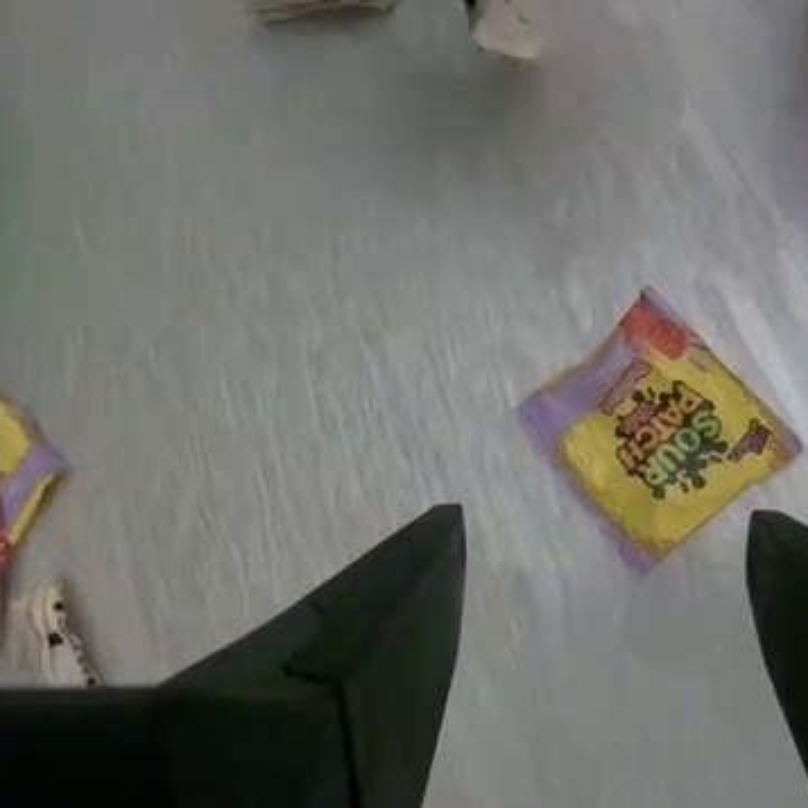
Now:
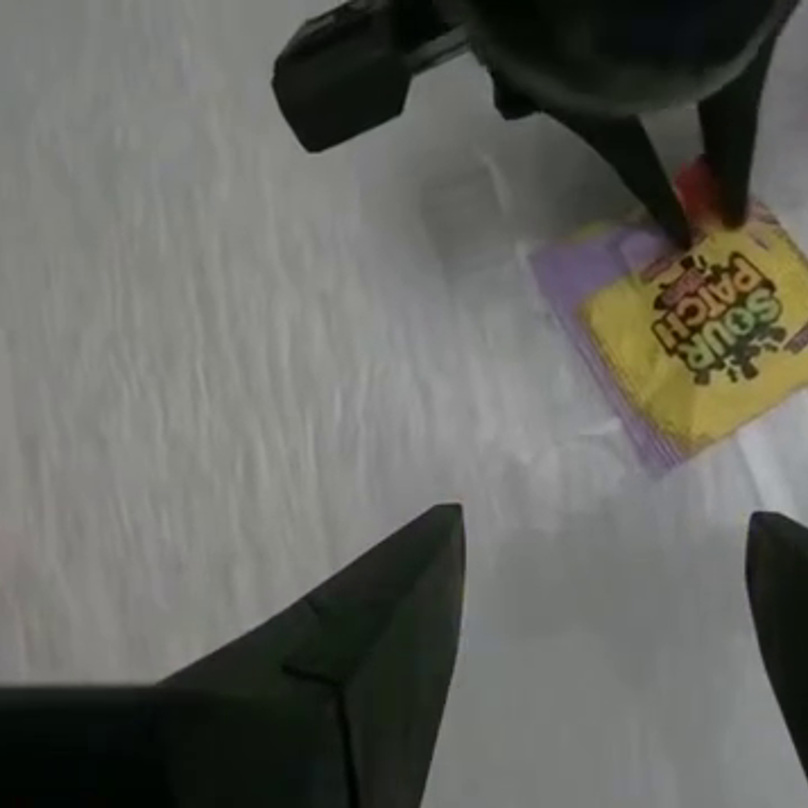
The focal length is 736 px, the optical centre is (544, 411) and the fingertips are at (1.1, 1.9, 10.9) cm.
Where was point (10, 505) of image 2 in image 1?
[135, 651]
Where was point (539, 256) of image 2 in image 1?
[521, 404]
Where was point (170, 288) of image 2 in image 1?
[240, 463]
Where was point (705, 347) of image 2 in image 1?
[659, 466]
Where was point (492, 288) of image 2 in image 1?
[487, 435]
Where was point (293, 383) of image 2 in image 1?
[340, 529]
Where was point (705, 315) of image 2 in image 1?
[657, 440]
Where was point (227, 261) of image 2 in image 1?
[280, 435]
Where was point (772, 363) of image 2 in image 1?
[718, 472]
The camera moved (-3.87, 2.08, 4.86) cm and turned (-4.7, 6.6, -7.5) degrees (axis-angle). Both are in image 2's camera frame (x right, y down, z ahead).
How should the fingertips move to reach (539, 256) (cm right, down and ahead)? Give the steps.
Same point in image 1: (521, 404)
Lens distortion: small
Corrected for the turn = (521, 404) rotated by (4.7, -6.6, 7.5) degrees = (440, 335)
Parallax in x = 440 - 539 = -99 px
Pixels from centre = 440 - 544 = -104 px
Depth = (focal length × move right - pixels from centre × move ahead) / parallax = (736 × (-3.87) - (-104) × 4.86) / (-99) = (-2848.32 - (-505.44)) / (-99) = -2342.88 / (-99) = 23.7 cm
Right of the camera = (x - centre x) × depth / focal length = (539 - 544) × 23.7 / 736 = -0.2 cm
Down from the camera = (y - centre y) × depth / focal length = (256 - 411) × 23.7 / 736 = -5.0 cm
Offset = (right, down, depth) - fingertips = (-0.2, -5.0, 23.7) - (1.1, 1.9, 10.9) = (-1.3, -6.9, 12.8) cm
Would closing now pinch that exact spot? no
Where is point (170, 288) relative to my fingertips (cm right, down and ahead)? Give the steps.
Same point in image 1: (240, 463)
Lens distortion: small
Corrected for the turn = (240, 463) rotated by (4.7, -6.6, 7.5) degrees = (135, 356)
Parallax in y = 356 - 288 = 68 px
Pixels from centre = 356 - 411 = -55 px
Depth = (focal length × move down - pixels from centre × move ahead) / parallax = (736 × 2.08 - (-55) × 4.86) / 68 = (1530.88 - (-267.3)) / 68 = 1798.18 / 68 = 26.4 cm
Right of the camera ≈ -13.5 cm
Down from the camera ≈ -4.5 cm
Offset = (right, down, depth) - fingertips = (-13.5, -4.5, 26.4) - (1.1, 1.9, 10.9) = (-14.6, -6.4, 15.5) cm
Would closing now pinch that exact spot? no
